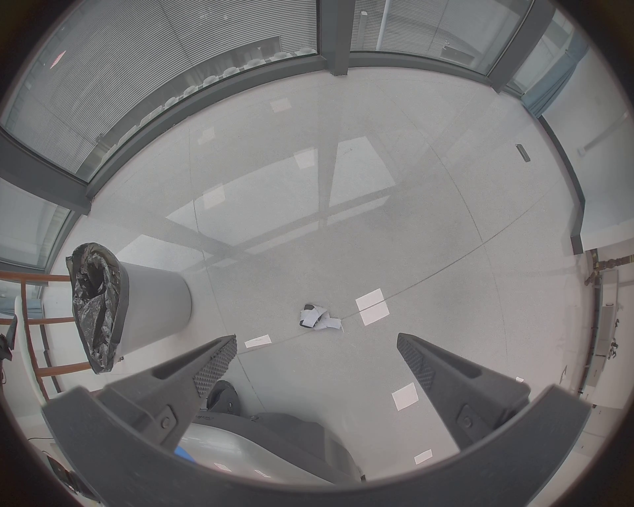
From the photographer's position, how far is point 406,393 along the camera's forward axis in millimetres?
331

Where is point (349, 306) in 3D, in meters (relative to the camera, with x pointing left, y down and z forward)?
(-0.074, 0.117, 0.371)

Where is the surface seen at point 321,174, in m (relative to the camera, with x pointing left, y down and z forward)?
(-0.014, -0.208, 0.421)

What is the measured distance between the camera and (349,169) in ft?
1.381

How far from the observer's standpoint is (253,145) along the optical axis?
44.5 centimetres

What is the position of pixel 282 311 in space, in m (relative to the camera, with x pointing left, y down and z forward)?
(0.076, 0.130, 0.374)

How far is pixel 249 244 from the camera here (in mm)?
399

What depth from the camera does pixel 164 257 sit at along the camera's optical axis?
40.5 cm

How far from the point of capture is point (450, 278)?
371mm

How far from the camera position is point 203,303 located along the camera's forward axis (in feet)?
1.247

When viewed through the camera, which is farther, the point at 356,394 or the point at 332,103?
the point at 332,103

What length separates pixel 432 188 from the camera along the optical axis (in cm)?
40.8

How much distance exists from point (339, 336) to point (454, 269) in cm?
34.4

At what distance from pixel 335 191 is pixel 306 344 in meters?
0.371

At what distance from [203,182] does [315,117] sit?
1.316 feet

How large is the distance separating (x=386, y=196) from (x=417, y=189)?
103mm

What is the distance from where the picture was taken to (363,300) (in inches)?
14.65

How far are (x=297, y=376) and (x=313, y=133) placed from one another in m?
0.653

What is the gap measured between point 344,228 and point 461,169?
1.520ft
